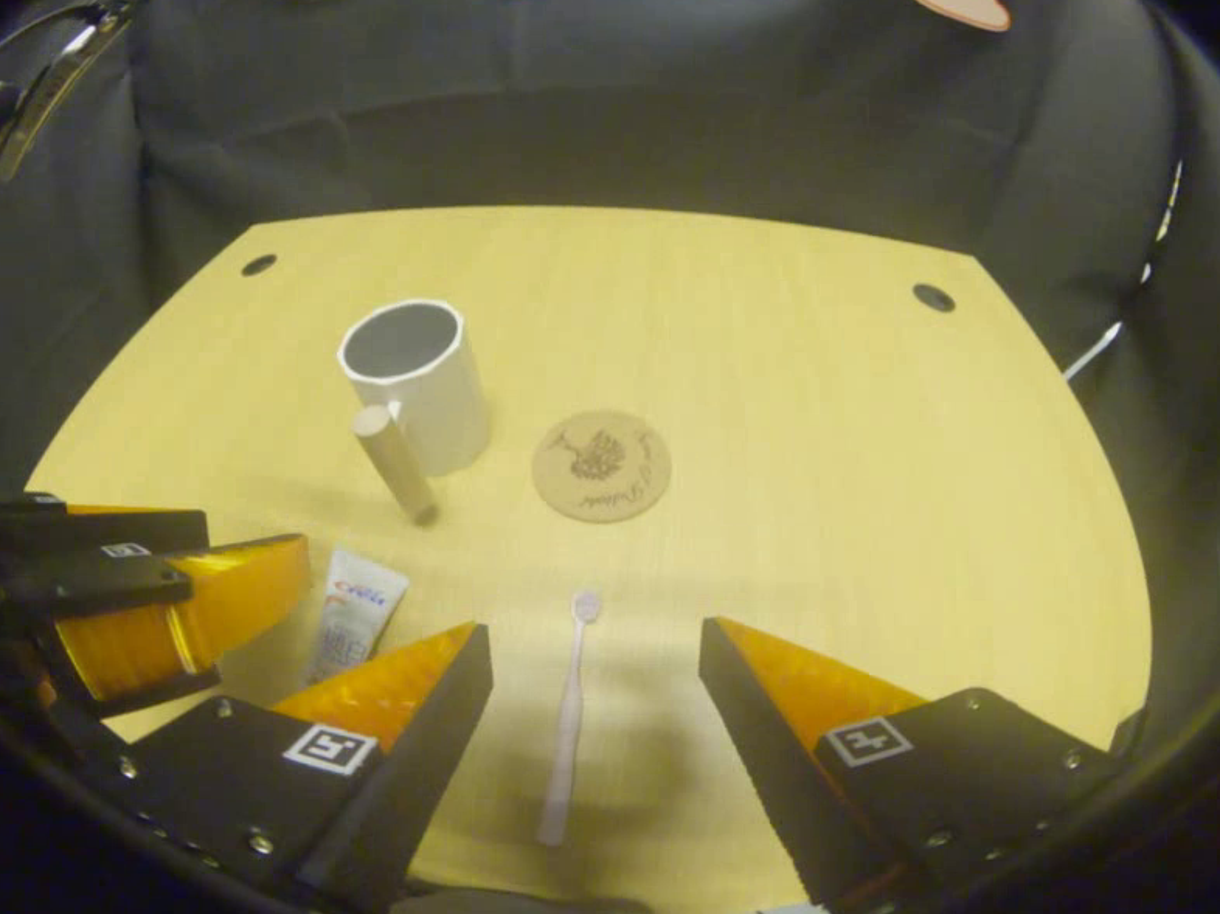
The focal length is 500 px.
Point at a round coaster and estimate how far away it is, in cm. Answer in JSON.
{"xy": [599, 457], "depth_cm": 33.0}
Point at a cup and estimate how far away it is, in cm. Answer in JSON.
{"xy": [405, 348], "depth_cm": 32.4}
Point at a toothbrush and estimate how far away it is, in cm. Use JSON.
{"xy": [585, 604], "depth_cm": 25.7}
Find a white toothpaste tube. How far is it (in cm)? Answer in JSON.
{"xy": [365, 588], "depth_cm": 23.2}
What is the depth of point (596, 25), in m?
0.421
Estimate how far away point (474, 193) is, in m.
0.641
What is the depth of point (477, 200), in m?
0.651
